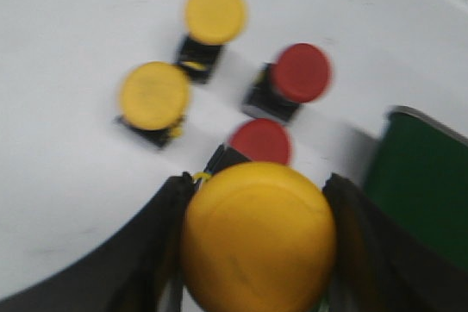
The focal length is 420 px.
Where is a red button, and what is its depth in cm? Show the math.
Location: (260, 139)
Endpoints: (231, 136), (290, 143)
Apparent span = √((290 - 231)² + (143 - 136)²) = 59 px
Real span ≈ 3.4 cm
Depth = focal length × real span / apparent span = 420 × 3.4 / 59 = 24.2 cm
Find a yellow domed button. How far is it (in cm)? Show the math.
Location: (155, 89)
Endpoints: (120, 96), (189, 96)
Apparent span = 189 - 120 = 69 px
Real span ≈ 3.6 cm
Depth = focal length × real span / apparent span = 420 × 3.6 / 69 = 21.9 cm
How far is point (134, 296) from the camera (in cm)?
6.9
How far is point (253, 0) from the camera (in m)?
0.342
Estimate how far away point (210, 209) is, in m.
0.101
